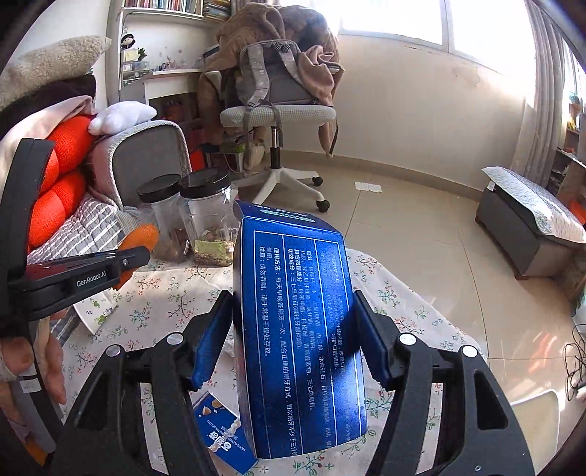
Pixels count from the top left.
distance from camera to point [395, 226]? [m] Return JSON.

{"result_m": 0.994}

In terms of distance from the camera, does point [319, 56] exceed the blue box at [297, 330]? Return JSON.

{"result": true}

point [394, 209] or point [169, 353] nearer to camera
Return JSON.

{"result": "point [169, 353]"}

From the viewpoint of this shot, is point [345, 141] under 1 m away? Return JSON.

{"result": false}

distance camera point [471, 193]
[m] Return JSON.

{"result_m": 1.295}

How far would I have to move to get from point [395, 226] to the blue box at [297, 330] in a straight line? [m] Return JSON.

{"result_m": 1.029}

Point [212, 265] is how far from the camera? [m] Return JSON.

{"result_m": 0.409}

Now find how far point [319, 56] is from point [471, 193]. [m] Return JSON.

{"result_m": 1.420}

